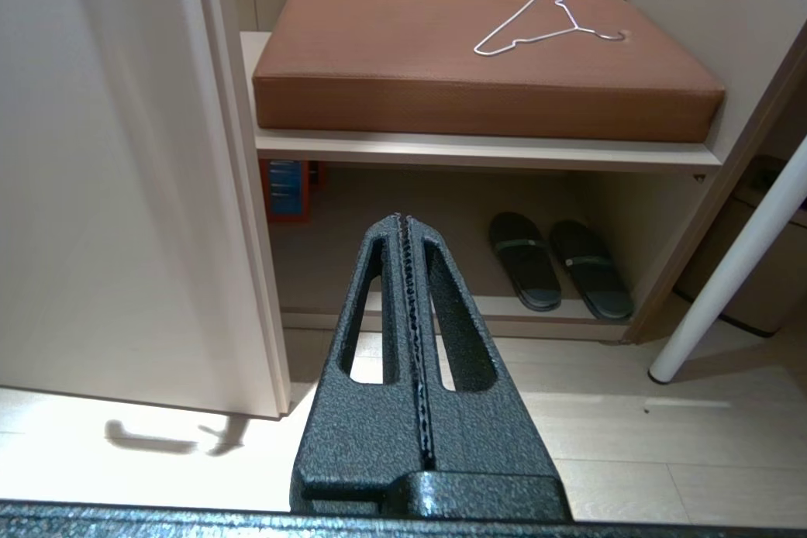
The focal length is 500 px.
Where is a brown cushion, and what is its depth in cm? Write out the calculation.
Location: (369, 66)
Endpoints: (261, 56), (707, 70)
Apparent size = √((707 - 261)² + (70 - 56)²) = 446 px
Actual size ≈ 67.6 cm
Distance = focal length · actual size / apparent size = 500 · 67.6 / 446 = 75.8 cm
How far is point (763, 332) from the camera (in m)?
1.038
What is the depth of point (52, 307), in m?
0.753
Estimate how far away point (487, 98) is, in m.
0.737
